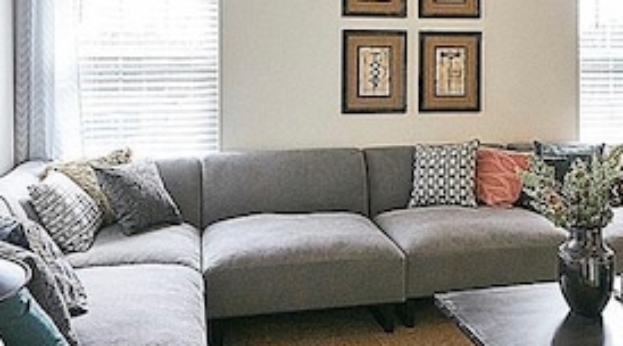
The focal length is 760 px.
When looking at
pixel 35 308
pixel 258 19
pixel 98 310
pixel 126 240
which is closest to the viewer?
pixel 35 308

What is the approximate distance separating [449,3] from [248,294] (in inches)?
92.7

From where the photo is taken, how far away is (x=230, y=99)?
456 centimetres

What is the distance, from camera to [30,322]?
196 centimetres

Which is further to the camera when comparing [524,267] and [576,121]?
[576,121]

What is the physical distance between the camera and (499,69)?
16.0 feet

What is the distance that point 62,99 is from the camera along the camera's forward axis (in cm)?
429

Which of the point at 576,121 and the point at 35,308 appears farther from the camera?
the point at 576,121

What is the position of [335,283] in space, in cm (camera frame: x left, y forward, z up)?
(-11, 360, -51)

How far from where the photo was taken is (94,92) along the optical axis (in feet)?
14.5

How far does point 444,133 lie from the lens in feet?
16.0

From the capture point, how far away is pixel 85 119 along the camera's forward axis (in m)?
4.44

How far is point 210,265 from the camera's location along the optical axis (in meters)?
3.49

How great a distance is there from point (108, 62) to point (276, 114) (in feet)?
3.38

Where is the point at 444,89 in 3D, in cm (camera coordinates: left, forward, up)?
(-85, 483, 53)

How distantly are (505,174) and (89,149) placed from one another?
2.43 m

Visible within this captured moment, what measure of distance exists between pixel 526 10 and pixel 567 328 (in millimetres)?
3021

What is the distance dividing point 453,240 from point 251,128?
4.87ft

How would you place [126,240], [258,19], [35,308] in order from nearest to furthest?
[35,308]
[126,240]
[258,19]

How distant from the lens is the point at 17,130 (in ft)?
13.8

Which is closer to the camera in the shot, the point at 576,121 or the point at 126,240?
the point at 126,240

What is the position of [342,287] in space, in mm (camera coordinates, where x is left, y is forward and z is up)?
(-147, 3613, -534)

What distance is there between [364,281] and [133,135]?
5.68 feet
